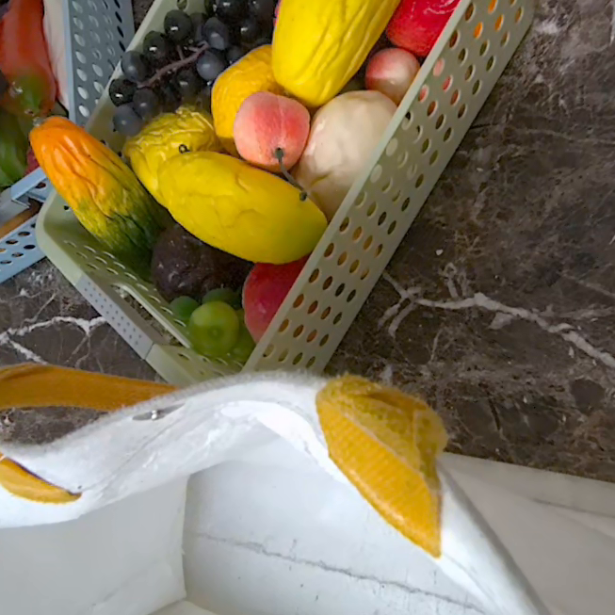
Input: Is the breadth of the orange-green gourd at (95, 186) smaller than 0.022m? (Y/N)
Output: N.
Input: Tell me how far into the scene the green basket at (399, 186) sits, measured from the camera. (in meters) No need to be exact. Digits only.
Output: 0.35
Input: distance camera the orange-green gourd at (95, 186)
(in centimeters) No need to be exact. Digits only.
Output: 39
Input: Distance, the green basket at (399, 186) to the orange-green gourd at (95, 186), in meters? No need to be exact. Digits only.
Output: 0.19
